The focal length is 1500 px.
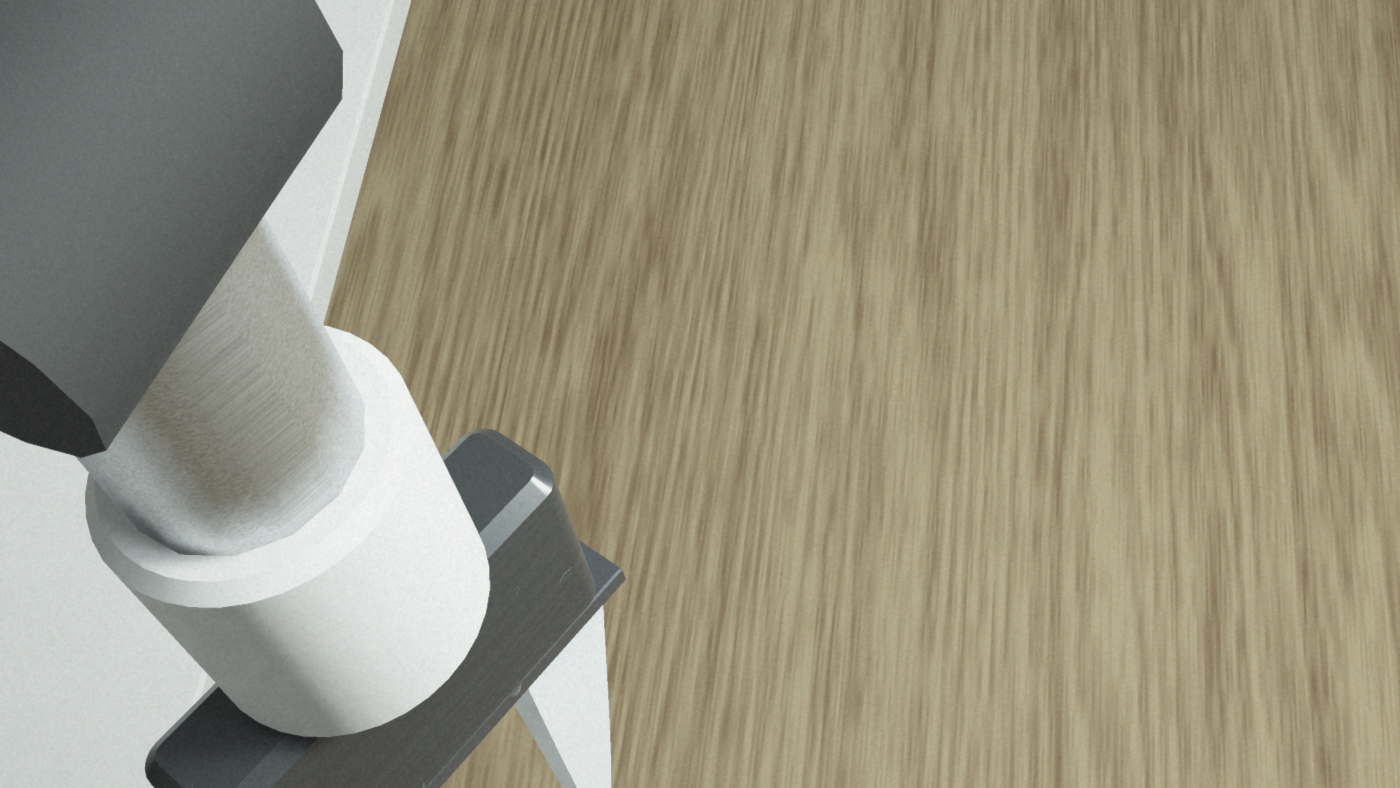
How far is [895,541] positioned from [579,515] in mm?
268

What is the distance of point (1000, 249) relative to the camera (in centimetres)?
139.0

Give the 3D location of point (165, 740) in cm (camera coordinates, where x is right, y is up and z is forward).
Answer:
(-10.1, -6.6, 28.3)

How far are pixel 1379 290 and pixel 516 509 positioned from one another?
1274 millimetres

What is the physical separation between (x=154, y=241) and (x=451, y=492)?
10.2 centimetres

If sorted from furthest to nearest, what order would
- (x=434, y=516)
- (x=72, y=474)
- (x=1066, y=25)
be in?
(x=1066, y=25), (x=72, y=474), (x=434, y=516)

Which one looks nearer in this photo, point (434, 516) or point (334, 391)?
point (334, 391)

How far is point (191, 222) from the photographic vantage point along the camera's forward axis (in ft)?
0.596

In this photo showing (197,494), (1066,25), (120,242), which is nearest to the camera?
(120,242)

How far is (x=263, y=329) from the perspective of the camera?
8.29 inches

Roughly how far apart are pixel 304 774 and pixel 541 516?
6.8 centimetres

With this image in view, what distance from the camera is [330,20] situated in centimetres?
73.3

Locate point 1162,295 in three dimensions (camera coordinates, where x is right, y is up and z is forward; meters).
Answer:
(0.425, 0.091, 1.374)

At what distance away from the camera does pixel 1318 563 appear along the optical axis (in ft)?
4.154

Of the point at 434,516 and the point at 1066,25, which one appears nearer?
the point at 434,516

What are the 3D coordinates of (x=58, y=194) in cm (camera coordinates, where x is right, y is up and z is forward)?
(-7.1, 2.2, 16.7)

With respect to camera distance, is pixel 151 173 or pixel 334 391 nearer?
pixel 151 173

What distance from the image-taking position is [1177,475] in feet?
4.256

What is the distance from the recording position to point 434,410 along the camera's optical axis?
4.270 feet

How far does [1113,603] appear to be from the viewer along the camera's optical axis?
1.245m

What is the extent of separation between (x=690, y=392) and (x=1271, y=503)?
51.1 cm

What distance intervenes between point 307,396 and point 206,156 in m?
0.053

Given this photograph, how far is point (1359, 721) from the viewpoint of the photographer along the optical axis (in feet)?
3.966
